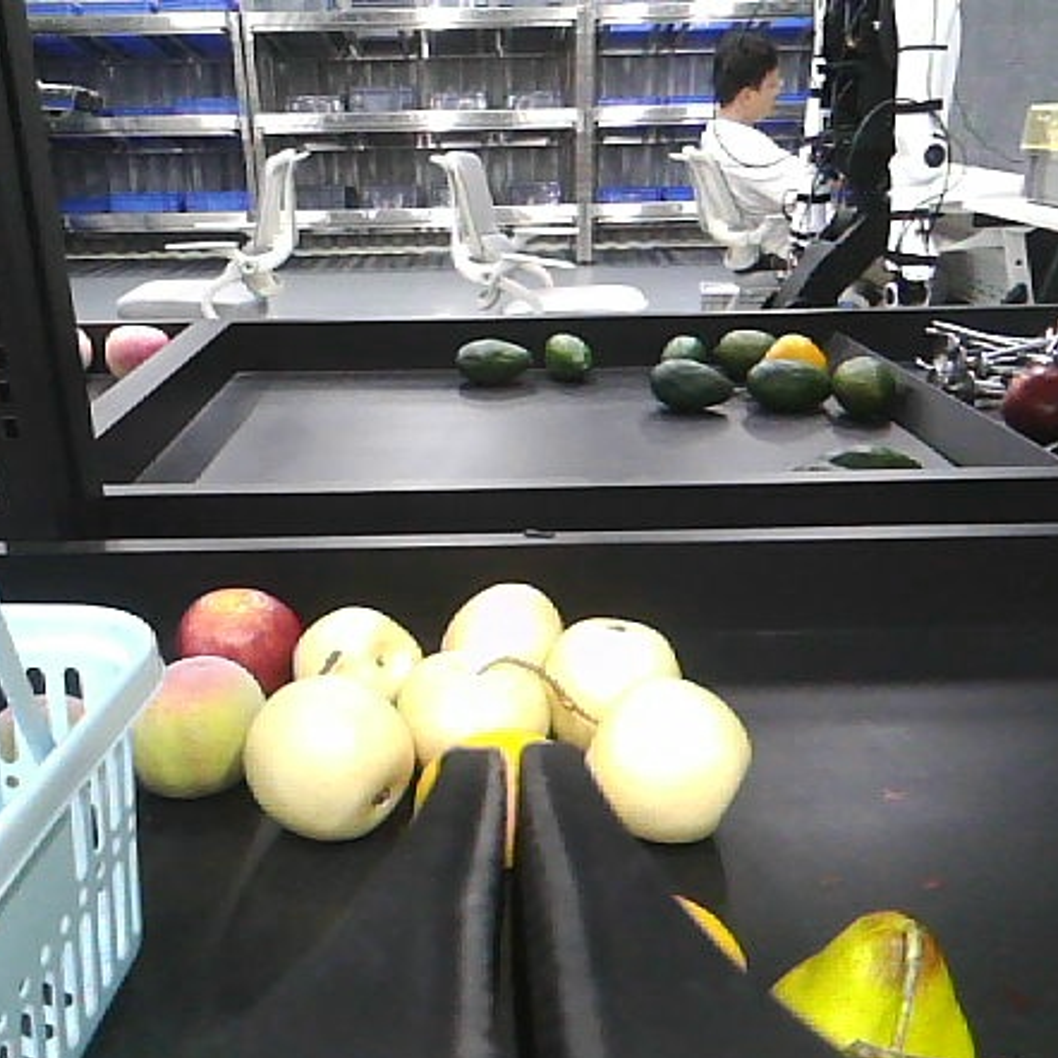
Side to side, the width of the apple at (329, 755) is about 3.3 inches.
